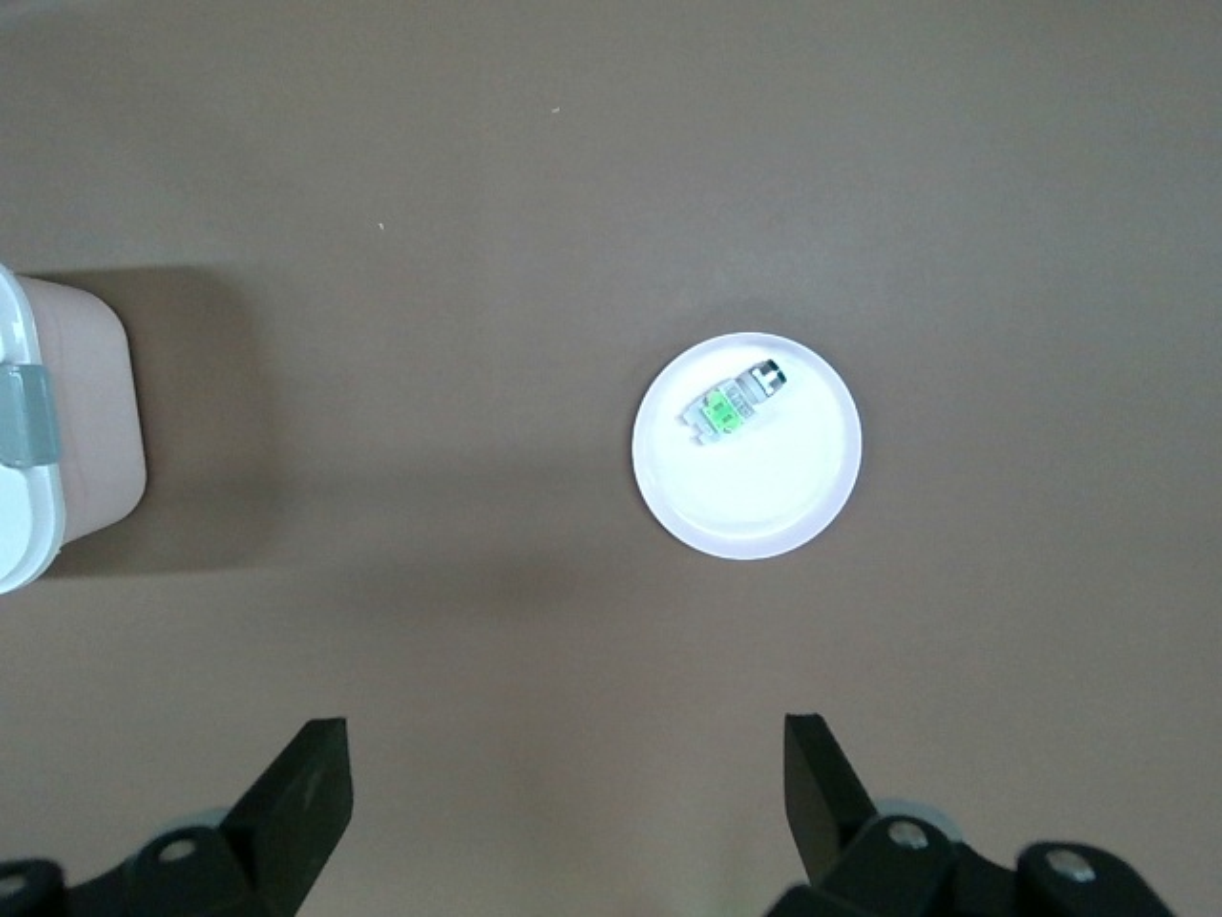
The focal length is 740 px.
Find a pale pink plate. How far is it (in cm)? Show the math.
Position in the image: (755, 505)
Endpoints: (665, 528), (827, 366)
Span in the image = sqrt((827 - 665)^2 + (528 - 366)^2) = 229 px
Physical span: about 18.4 cm
Depth = focal length * physical span / span in the image = 740 * 18.4 / 229 = 59.5 cm
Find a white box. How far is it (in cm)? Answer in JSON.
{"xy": [56, 419], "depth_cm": 48.5}
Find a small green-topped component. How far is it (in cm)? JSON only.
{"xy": [728, 407], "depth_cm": 57.9}
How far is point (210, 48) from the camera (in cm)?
58.0
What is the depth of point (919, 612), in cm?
62.7
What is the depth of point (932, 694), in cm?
63.7
